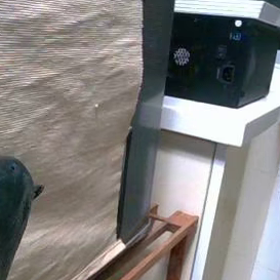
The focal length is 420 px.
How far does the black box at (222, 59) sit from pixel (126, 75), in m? As the crow flies, pixel (126, 75) to the black box at (222, 59) is 0.324 m.
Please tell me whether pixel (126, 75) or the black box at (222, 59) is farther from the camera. Out of pixel (126, 75) and the black box at (222, 59), the one further from the camera is the black box at (222, 59).
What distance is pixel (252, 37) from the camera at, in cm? Pixel (252, 37) has a depth from the camera of 63.5 cm.
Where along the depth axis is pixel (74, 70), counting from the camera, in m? The distance from the camera to pixel (74, 70) is 0.304 m.
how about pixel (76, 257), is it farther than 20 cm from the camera Yes.
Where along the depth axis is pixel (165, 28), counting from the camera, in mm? Measured from the camera, pixel (165, 28) is 438 mm away.
